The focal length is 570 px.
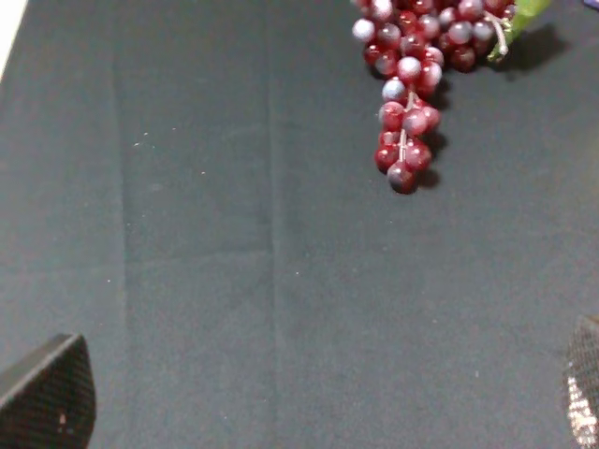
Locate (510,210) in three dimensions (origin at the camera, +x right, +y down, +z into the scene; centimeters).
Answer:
(14.3, -1.2, 39.7)

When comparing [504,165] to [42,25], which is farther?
[42,25]

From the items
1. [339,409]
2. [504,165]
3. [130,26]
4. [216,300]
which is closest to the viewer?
[339,409]

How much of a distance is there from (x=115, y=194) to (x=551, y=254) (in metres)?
0.30

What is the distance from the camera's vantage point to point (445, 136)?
0.43m

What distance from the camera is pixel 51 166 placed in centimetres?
41.8

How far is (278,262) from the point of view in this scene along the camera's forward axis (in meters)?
0.38

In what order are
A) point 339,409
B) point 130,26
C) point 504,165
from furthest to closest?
point 130,26 → point 504,165 → point 339,409

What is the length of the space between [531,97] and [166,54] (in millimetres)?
299

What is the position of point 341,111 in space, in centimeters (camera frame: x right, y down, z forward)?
(2.9, -9.1, 44.6)

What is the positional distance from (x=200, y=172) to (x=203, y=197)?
2.2 cm

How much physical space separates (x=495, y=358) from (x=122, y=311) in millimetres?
232

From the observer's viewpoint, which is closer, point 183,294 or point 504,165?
point 183,294

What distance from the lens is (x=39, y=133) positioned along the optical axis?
0.43 metres

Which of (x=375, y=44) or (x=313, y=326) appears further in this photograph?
(x=375, y=44)

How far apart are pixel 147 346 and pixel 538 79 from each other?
361mm

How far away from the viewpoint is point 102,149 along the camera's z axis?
42.6cm

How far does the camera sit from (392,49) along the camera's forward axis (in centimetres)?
44.2

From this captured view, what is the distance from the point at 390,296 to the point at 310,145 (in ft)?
0.44

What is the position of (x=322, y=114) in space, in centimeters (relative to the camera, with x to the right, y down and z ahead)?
(1.4, -8.9, 44.4)

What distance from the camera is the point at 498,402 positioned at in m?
0.33

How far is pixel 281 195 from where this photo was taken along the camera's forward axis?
1.329 feet

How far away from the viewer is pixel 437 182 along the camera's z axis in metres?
0.41
